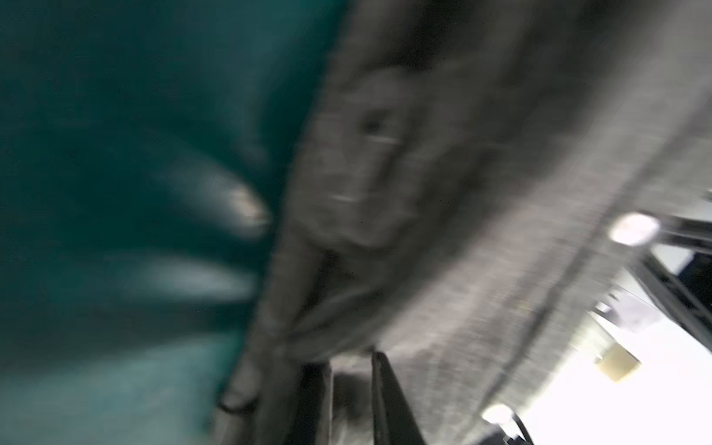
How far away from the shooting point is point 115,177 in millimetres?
48

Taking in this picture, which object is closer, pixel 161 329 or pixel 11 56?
pixel 11 56

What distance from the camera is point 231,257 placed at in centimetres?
7.0

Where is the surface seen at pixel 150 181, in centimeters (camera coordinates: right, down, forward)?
(-3.6, -0.7, 5.1)

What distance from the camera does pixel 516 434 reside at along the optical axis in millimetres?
449

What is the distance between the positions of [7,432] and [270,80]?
3.62 inches

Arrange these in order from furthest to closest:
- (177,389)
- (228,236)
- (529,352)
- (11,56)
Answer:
(529,352) > (177,389) > (228,236) > (11,56)

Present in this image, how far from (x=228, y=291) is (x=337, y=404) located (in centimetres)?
5.7

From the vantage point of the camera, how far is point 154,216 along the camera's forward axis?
55 millimetres

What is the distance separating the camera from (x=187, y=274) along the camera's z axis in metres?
0.07

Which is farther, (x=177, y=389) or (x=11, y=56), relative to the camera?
(x=177, y=389)

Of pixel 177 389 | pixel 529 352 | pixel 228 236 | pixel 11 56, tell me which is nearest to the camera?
pixel 11 56

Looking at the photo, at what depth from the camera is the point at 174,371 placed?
0.271ft

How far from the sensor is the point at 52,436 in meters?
0.07

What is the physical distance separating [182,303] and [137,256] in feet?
0.06

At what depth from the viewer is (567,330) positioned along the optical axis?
13.0cm

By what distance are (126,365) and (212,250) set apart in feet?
0.12

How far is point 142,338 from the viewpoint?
70mm

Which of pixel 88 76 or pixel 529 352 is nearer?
pixel 88 76

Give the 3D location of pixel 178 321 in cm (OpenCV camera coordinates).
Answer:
(-4.4, 2.3, 7.3)

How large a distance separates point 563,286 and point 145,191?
13.9 centimetres

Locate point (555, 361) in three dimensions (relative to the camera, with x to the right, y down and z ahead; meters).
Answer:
(0.092, 0.059, 0.140)

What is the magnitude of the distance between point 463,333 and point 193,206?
0.10 metres
